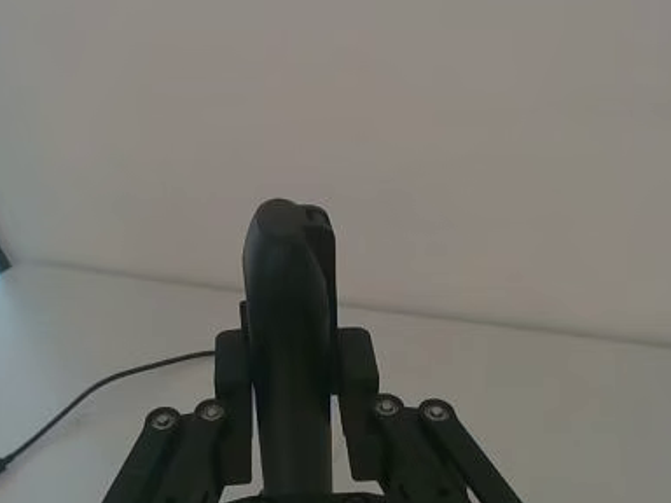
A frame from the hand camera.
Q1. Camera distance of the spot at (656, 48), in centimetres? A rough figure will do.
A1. It's 40 centimetres away.

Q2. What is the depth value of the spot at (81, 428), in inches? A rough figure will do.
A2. I'd say 23 inches.

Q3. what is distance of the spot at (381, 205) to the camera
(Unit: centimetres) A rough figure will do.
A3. Roughly 58 centimetres.

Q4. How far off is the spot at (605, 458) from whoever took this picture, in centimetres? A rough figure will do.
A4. 42 centimetres.

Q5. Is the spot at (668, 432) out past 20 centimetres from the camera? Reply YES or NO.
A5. YES

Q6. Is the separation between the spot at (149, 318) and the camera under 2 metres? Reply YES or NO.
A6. YES

